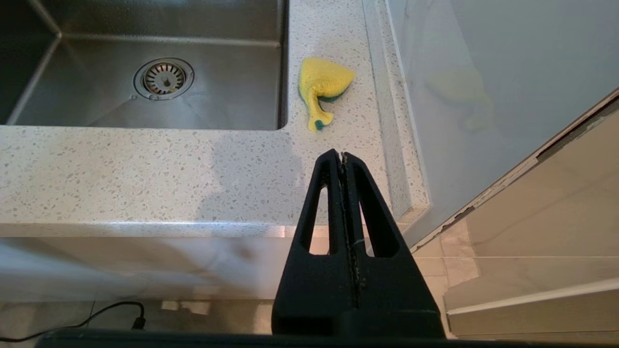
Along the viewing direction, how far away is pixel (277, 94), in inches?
around 24 in
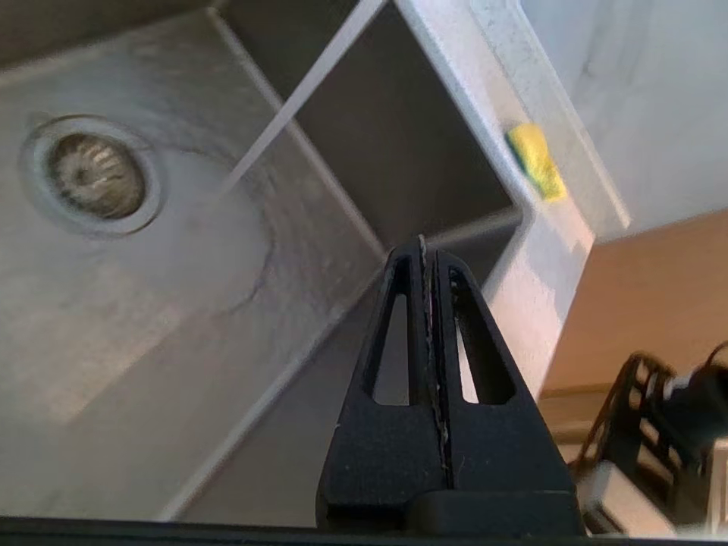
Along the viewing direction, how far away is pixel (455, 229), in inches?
around 23 in
